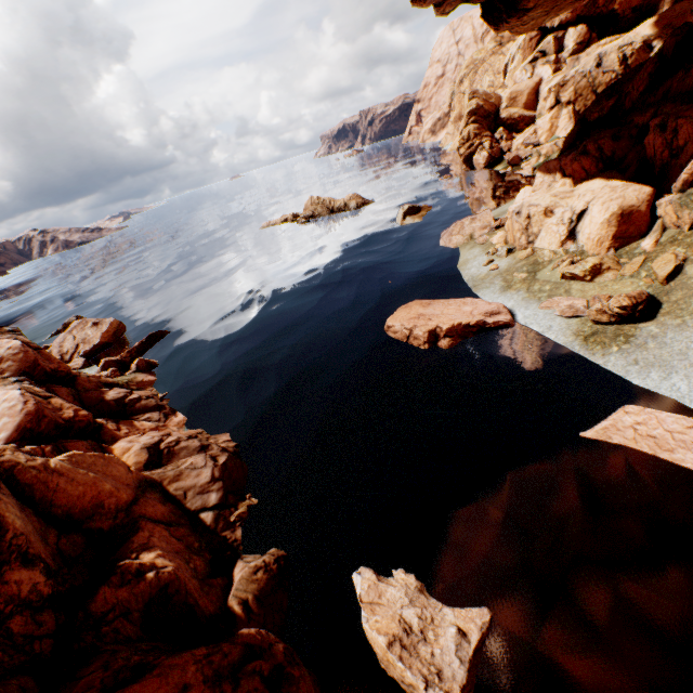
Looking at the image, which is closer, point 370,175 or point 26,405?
point 26,405

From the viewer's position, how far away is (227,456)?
11.3 m

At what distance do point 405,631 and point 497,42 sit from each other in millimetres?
95842

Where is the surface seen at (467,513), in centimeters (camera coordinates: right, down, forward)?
(286, 397, 822)

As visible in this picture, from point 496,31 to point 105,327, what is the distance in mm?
30794

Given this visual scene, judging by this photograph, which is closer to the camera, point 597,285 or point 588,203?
point 597,285

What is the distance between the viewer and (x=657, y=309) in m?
10.9

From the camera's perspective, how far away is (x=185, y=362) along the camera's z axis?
1959cm

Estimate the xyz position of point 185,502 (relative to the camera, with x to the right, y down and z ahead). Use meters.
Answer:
(-4.55, 4.43, 9.80)

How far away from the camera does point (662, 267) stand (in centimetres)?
1140

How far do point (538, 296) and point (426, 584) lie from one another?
11.9 meters

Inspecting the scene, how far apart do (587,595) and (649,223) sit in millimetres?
13011

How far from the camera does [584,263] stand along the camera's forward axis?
1335 cm

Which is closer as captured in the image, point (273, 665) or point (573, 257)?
point (273, 665)

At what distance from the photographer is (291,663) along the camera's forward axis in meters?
5.57

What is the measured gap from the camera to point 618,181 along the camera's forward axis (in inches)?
540

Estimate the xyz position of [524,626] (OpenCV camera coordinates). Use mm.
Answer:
(3225, 5068, 6273)

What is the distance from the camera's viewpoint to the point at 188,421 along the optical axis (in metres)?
14.6

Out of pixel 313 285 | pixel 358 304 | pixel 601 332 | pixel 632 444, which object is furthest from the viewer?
pixel 313 285

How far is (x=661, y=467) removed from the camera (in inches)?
312

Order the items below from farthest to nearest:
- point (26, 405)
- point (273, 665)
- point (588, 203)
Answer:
1. point (588, 203)
2. point (26, 405)
3. point (273, 665)

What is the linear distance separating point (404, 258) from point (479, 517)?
18867 mm

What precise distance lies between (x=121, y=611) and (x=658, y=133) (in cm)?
2060
